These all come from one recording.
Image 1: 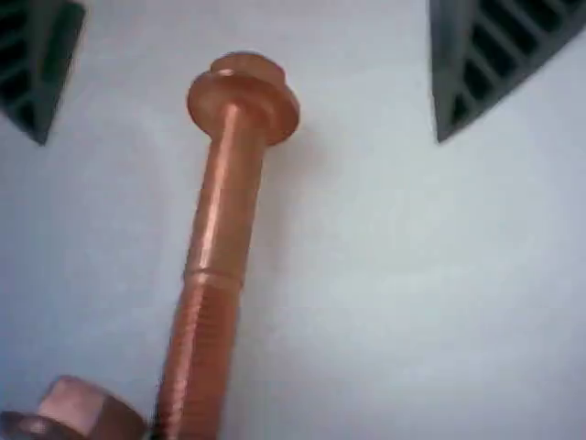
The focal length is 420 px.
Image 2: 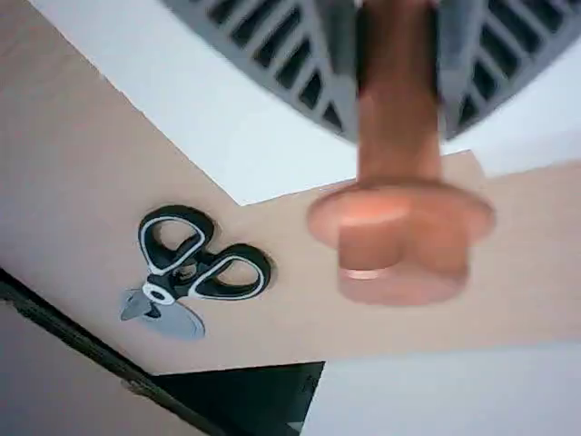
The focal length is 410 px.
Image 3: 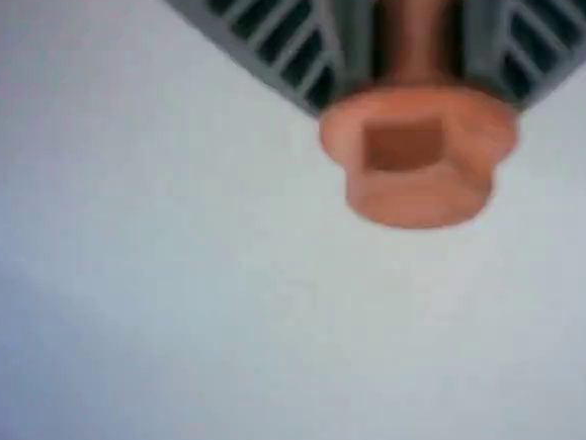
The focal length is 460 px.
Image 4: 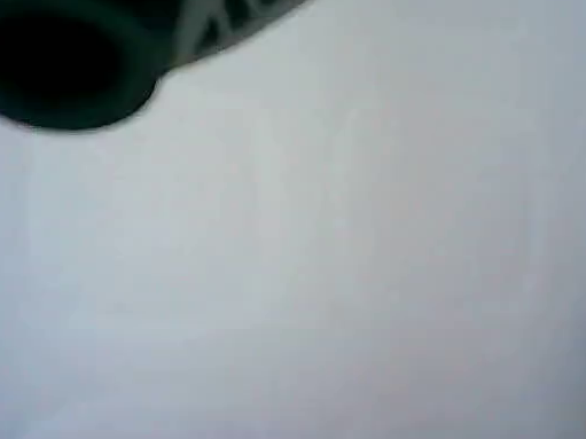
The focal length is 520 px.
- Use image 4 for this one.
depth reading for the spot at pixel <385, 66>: 25.8 cm.
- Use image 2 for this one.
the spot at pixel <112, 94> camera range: 25.2 cm.
